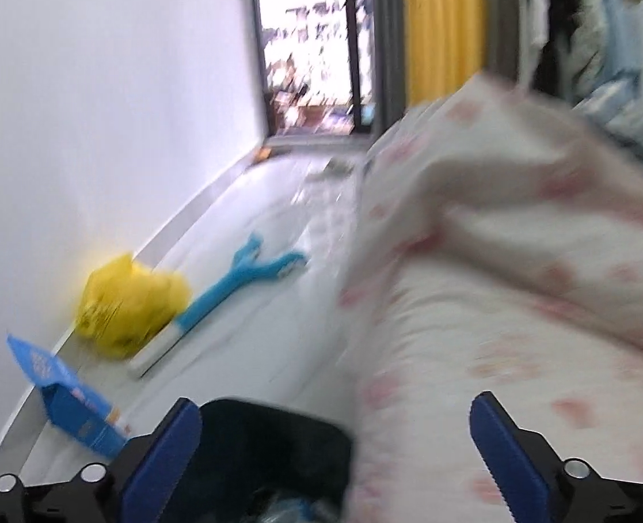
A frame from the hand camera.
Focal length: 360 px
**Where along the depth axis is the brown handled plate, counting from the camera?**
I'd need a view that shows the brown handled plate, and this one doesn't.

**Please compute the straight-line distance between the point at [430, 270] and the yellow plastic bag near [128, 306].**
78.6 centimetres

**Where in the image can you see the blue carton?**
[71, 404]

**how far away is the pink-flowered quilt near [566, 312] from the camera in this shot**
25.4 centimetres

